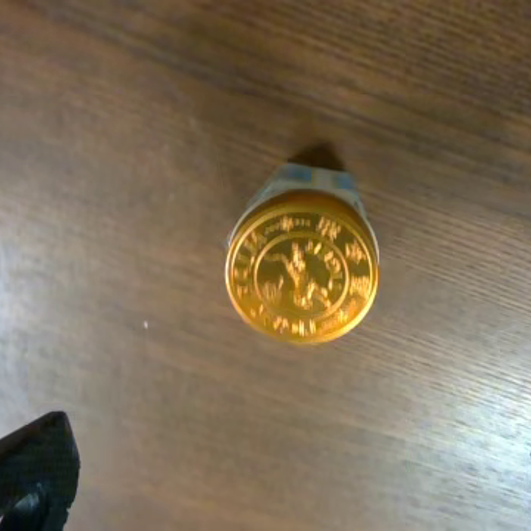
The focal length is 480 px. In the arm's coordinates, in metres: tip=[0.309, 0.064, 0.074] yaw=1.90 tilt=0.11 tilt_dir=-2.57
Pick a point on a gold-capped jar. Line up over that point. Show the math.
Gold-capped jar: at (303, 272)
Where the gripper would land: (313, 348)
Offset right in the image ~ -0.003 m
Offset up in the image ~ 0.022 m
Image right, in the arm's axes = (cos(yaw), sin(yaw)) = (cos(1.90), sin(1.90)) = (-0.323, 0.946)
Image up, in the arm's axes = (-sin(yaw), cos(yaw)) = (-0.946, -0.323)
Move = offset right * image right + offset up * image up = -0.003 * (-0.323, 0.946) + 0.022 * (-0.946, -0.323) = (-0.020, -0.010) m
New position = tip + move = (0.309, 0.064) + (-0.020, -0.010) = (0.289, 0.054) m
Length of the move = sqrt((-0.020)**2 + (-0.010)**2) = 0.022 m
Lined up before moving (within 0.02 m)? 0.022 >= 0.02, so no
